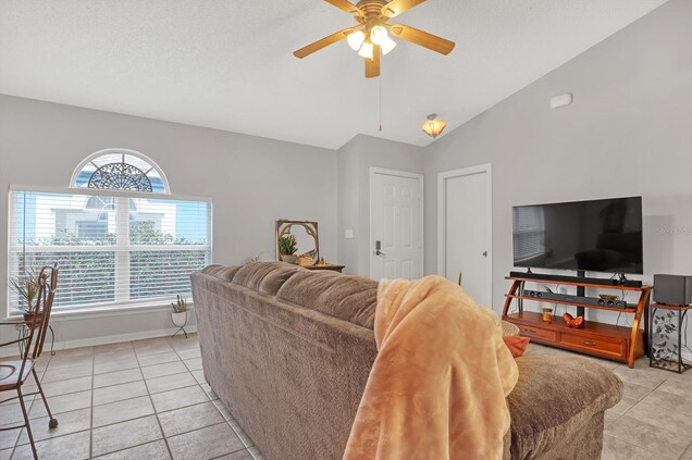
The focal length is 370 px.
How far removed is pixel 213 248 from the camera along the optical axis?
4418mm

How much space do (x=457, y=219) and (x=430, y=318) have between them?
468cm

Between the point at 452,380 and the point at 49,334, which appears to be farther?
the point at 49,334

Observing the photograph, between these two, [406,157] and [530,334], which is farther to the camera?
[406,157]

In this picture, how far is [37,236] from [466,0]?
4.39 meters

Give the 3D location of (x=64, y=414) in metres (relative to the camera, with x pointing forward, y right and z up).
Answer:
(2.30, -1.74, -1.14)

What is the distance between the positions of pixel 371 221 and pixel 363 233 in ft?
0.68

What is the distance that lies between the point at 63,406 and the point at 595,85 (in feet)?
17.4

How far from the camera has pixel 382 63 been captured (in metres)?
3.68

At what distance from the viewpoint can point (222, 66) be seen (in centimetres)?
336

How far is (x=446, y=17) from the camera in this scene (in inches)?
122

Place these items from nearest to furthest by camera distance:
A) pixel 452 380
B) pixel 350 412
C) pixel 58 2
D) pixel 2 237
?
1. pixel 452 380
2. pixel 350 412
3. pixel 58 2
4. pixel 2 237

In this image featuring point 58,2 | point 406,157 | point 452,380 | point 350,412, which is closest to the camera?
point 452,380

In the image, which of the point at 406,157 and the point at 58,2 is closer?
the point at 58,2

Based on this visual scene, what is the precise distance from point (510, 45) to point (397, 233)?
105 inches

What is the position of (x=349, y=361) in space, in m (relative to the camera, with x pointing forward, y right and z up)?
(1.03, 0.01, -0.37)

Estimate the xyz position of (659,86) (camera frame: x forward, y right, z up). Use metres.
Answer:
(3.38, 2.86, 1.31)

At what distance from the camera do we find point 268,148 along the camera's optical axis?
4864 millimetres

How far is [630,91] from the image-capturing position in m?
3.56

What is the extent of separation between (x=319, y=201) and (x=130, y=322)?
107 inches

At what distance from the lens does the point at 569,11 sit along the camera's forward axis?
10.5ft

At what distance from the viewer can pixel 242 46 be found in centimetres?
313

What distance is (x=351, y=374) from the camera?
103 centimetres
